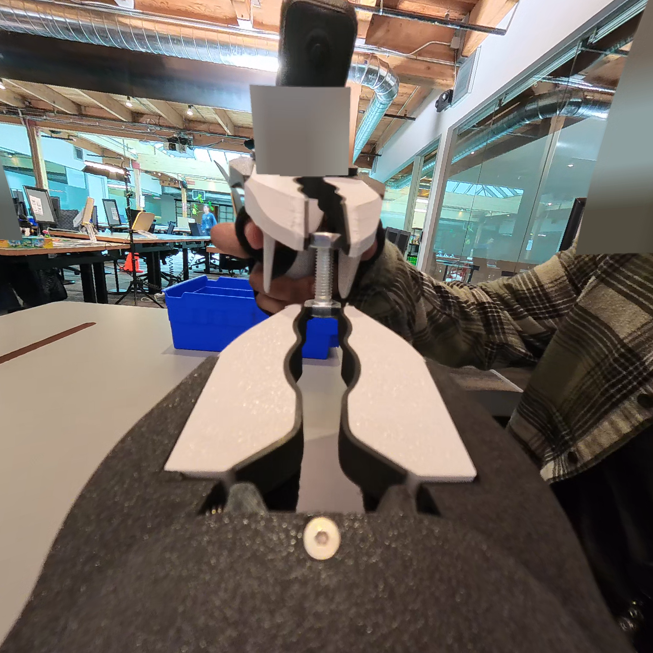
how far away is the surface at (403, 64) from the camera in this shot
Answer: approx. 3571 millimetres
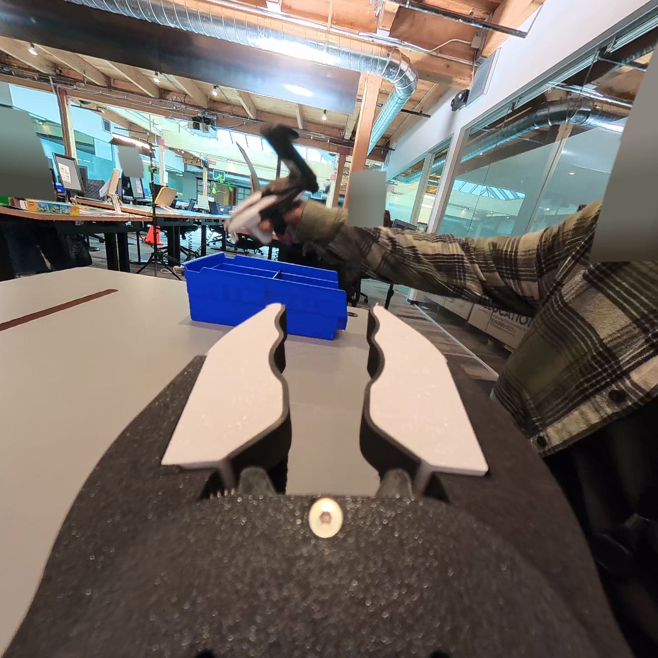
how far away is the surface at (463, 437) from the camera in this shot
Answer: approx. 68 millimetres
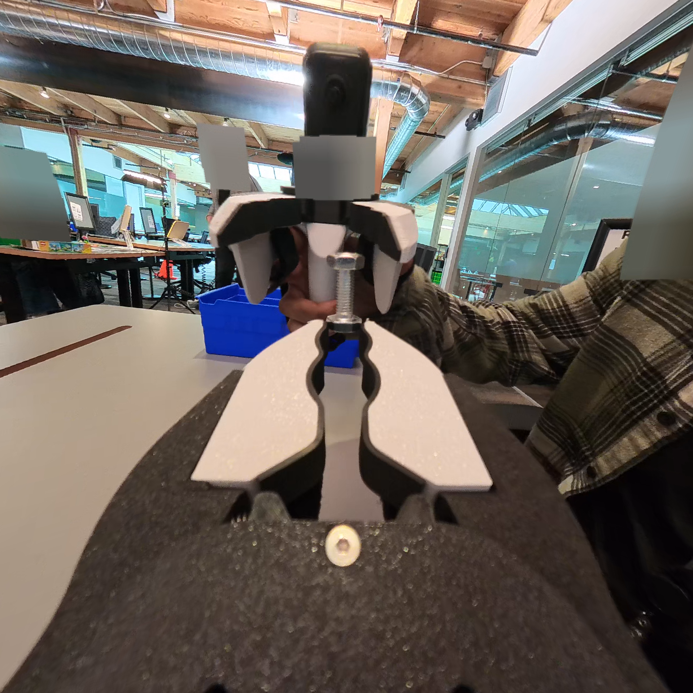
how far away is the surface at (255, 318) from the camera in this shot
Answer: approx. 494 millimetres
